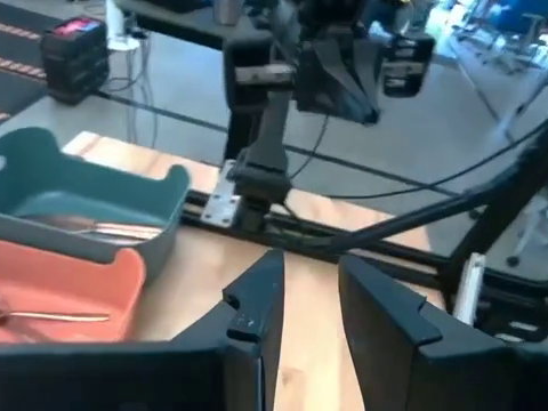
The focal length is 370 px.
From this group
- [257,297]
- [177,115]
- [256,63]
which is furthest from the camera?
[177,115]

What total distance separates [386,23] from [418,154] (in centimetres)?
254.6

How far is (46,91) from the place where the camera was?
240.5 cm

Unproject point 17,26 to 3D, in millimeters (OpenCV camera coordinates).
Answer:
(-2018, -1406, 2960)

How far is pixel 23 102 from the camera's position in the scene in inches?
89.76

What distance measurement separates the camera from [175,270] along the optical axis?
56.6cm

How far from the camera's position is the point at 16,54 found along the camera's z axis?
8.742 ft

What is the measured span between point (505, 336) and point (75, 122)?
7.601 ft

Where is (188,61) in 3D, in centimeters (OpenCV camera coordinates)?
(-67.6, -115.1, 297.5)

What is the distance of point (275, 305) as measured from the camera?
7.8cm

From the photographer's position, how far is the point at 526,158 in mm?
540

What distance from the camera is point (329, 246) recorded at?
64.1 cm

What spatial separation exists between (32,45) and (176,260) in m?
3.07

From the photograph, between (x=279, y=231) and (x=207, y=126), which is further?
(x=207, y=126)

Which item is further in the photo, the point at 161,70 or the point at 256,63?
the point at 161,70

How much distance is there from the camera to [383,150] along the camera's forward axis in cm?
260.0

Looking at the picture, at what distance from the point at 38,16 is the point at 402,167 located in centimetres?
325.9
